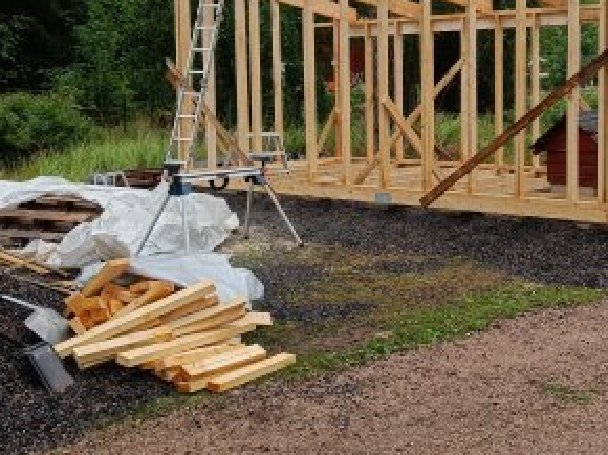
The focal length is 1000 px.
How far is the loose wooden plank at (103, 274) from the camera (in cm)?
621.1
